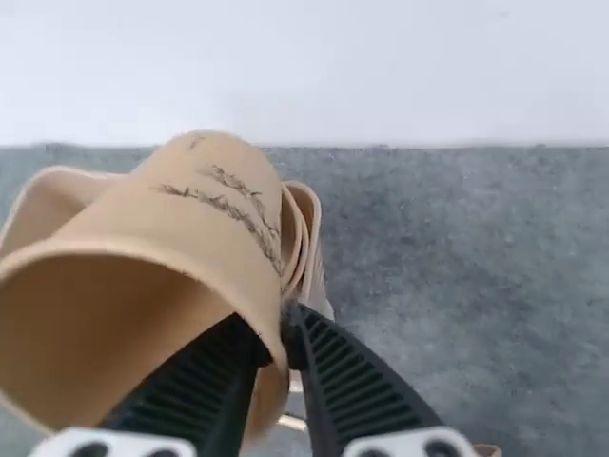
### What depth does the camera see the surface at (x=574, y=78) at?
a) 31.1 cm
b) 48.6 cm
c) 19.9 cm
a) 31.1 cm

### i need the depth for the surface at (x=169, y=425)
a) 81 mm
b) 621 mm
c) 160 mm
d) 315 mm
a) 81 mm

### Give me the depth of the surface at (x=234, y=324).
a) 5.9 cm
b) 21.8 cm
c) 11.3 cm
c) 11.3 cm

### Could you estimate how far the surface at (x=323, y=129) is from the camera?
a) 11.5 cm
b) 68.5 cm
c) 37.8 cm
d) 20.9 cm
c) 37.8 cm

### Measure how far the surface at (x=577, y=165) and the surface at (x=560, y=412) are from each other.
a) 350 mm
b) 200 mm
b) 200 mm

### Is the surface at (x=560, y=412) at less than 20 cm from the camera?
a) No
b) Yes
a) No

